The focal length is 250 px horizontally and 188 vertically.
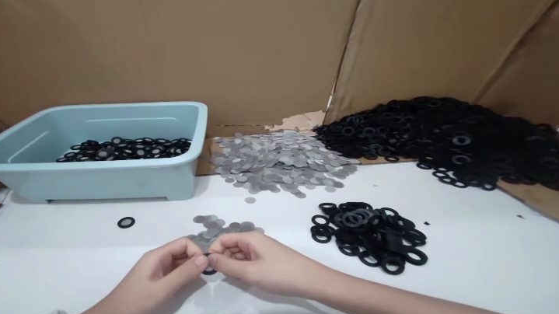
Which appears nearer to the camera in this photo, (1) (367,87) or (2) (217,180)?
(2) (217,180)

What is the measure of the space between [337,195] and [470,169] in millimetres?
247

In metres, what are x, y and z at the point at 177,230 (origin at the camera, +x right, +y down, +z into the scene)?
(-0.137, 0.132, 0.313)

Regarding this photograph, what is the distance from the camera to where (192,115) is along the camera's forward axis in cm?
46.9

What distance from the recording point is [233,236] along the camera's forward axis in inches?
9.48

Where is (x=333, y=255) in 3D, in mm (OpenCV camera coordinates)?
(62, 157, 316)

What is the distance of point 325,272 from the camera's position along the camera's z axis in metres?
0.21

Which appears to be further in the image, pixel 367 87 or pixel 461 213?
pixel 367 87

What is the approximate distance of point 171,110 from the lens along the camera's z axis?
17.92 inches

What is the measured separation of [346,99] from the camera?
1.957 ft

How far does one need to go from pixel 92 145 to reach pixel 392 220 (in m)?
0.55

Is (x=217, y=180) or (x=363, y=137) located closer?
(x=217, y=180)

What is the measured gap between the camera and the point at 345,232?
342 millimetres

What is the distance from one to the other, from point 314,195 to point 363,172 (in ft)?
0.41

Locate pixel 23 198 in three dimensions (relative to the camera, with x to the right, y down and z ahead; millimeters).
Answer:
(-406, 88, 313)

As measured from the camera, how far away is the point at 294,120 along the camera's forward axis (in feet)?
2.14

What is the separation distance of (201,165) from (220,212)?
0.498 ft

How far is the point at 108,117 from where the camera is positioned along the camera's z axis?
431 millimetres

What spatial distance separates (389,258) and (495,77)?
1.929ft

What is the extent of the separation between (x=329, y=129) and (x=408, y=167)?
17.5cm

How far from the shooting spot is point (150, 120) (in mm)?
457
